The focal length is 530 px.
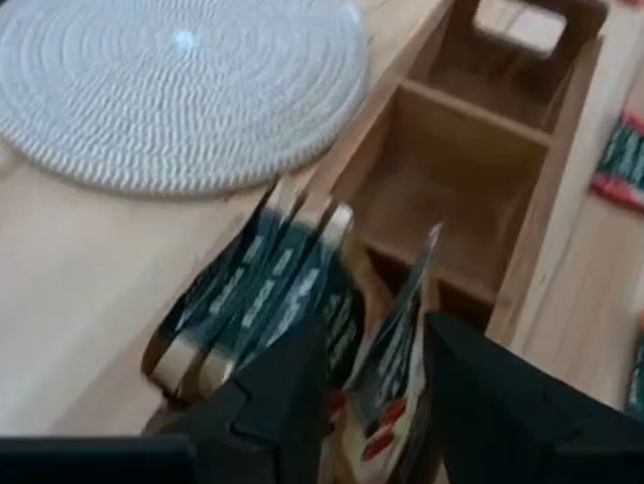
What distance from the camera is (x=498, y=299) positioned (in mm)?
158

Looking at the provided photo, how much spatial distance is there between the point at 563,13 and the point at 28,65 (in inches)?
9.93

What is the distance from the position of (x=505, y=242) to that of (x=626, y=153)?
104 millimetres

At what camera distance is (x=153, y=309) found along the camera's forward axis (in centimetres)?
19.9

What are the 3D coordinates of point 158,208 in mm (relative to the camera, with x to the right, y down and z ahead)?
(-69, -14, 224)

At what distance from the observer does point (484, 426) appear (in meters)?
0.07

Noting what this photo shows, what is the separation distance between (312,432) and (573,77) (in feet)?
0.67

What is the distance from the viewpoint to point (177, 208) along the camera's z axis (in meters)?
0.23

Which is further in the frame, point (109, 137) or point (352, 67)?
point (352, 67)

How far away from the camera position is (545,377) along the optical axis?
0.07 meters

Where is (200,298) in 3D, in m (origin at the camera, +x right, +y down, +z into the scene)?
(-0.029, 0.013, 0.127)

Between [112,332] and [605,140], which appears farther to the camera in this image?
[605,140]

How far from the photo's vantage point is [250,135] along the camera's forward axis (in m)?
0.24

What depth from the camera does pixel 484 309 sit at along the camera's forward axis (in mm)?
159

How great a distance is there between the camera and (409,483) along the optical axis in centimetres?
13.1

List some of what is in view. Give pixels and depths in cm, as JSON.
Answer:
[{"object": "brown wooden tray", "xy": [521, 161], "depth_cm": 20.8}, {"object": "round white woven mat", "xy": [174, 62], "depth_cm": 26.5}]

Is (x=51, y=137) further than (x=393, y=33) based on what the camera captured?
No

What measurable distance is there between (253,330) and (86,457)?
88 mm
